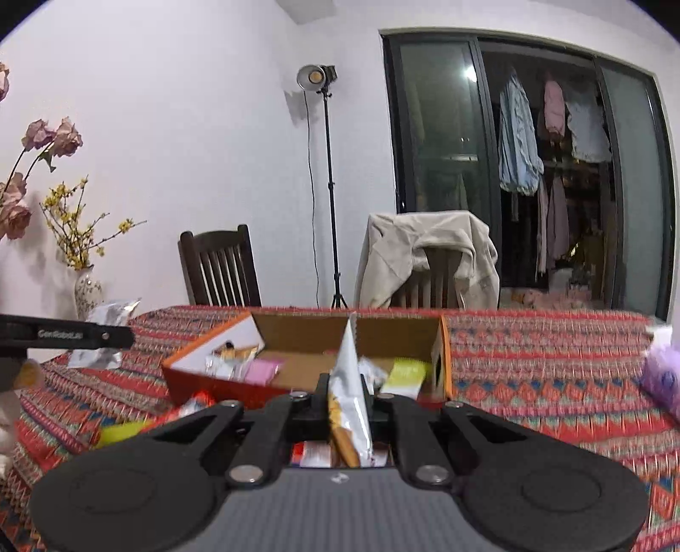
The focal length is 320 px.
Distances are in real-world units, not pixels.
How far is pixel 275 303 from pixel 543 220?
2.622 metres

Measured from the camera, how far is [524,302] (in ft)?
9.453

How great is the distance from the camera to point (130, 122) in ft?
2.174

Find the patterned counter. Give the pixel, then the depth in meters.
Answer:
[553,365], 0.398 meters

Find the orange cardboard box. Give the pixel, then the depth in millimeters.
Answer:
(213, 378), 306 millimeters

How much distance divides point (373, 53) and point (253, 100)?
986 millimetres

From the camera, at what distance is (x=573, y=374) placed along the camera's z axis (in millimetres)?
363

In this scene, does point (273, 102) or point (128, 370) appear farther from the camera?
point (273, 102)

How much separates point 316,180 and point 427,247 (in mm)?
940

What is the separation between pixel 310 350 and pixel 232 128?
45.14 inches

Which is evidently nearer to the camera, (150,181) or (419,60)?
(150,181)

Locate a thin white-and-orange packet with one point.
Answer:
(351, 391)

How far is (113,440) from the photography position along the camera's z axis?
0.253m

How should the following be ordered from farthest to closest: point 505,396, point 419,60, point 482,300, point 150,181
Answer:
point 419,60, point 482,300, point 150,181, point 505,396

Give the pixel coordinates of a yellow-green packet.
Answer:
(121, 431)

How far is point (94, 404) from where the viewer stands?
349 mm

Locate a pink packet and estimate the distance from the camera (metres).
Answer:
(264,370), 0.419 metres

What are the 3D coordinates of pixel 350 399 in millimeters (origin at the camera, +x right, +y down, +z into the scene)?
(3, 30, 100)

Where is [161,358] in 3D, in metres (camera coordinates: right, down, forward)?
(-0.335, 0.096, 0.519)

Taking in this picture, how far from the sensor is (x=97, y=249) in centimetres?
55.2

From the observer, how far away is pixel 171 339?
0.611m

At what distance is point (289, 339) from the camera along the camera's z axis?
528mm
